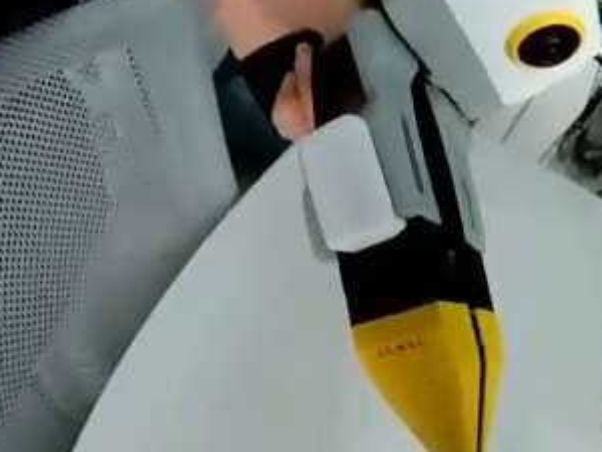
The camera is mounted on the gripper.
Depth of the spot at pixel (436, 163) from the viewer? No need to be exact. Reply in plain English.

Along the camera's viewing axis, the spot at pixel (436, 163) is 14 centimeters out.

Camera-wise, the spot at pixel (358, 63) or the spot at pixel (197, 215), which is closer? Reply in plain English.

For the spot at pixel (358, 63) versus the spot at pixel (197, 215), closer to the camera is the spot at pixel (358, 63).

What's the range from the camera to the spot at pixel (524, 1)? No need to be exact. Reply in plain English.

The distance between the lens and the spot at pixel (524, 1) is 10 centimeters.

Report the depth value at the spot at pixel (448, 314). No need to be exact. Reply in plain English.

From the viewpoint of this photo, the spot at pixel (448, 314) is 10 centimeters away.

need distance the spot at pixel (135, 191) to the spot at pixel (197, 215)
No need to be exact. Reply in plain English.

The estimated distance from the spot at pixel (197, 215) to the spot at pixel (135, 191) is 5 centimeters.

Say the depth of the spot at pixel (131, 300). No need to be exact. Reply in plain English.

From the lens, the spot at pixel (131, 300) is about 28 centimeters away.

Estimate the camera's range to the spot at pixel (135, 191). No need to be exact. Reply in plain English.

The camera is separated from the spot at pixel (135, 191) by 27 centimeters.

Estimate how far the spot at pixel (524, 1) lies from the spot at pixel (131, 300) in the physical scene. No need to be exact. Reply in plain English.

The spot at pixel (131, 300) and the spot at pixel (524, 1) sit about 28 centimeters from each other.

